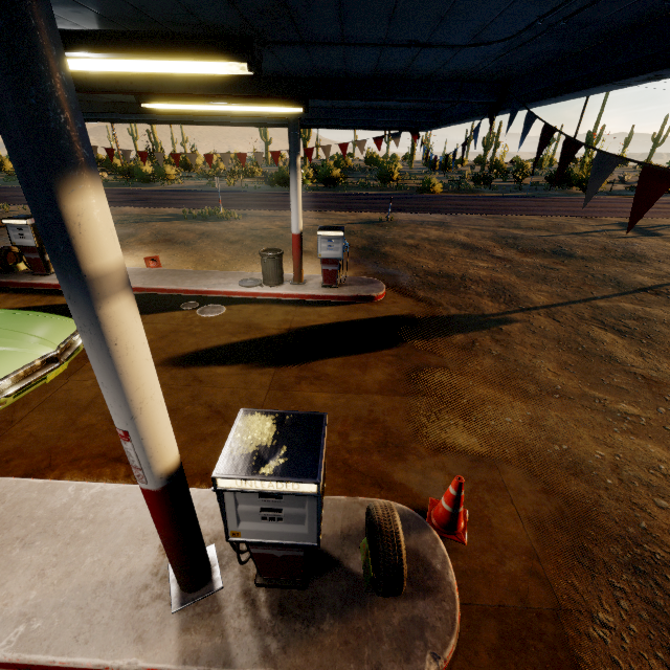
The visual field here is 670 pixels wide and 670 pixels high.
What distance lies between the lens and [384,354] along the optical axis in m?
6.64

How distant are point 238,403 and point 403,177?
3470 cm

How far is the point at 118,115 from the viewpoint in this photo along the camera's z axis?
31.6ft

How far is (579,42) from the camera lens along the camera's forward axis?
8.45ft

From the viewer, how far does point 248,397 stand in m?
5.41

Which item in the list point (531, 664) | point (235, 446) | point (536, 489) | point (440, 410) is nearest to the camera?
point (235, 446)

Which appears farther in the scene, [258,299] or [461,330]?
[258,299]

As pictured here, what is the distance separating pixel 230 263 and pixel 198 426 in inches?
300

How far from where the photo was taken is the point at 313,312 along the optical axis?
8.23 metres

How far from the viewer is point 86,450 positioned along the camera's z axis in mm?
4449

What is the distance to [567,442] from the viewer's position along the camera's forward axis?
475 cm

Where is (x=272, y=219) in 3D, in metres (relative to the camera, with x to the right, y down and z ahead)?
(-3.10, -5.76, 16.69)

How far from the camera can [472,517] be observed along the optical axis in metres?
3.72

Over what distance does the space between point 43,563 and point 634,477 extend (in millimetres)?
6546

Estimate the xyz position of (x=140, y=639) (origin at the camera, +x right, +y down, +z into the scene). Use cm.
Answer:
(-150, 235, 259)

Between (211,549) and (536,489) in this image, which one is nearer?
(211,549)

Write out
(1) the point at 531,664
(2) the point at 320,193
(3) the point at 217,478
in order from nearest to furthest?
1. (3) the point at 217,478
2. (1) the point at 531,664
3. (2) the point at 320,193

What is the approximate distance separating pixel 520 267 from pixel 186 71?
11.3 m

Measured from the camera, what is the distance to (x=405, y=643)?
261 centimetres

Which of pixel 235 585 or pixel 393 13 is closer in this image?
pixel 393 13

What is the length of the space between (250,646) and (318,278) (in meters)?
8.23

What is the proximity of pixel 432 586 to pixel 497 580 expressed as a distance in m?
0.74

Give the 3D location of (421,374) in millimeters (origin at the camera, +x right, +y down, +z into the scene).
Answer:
(1578, 717, 6121)
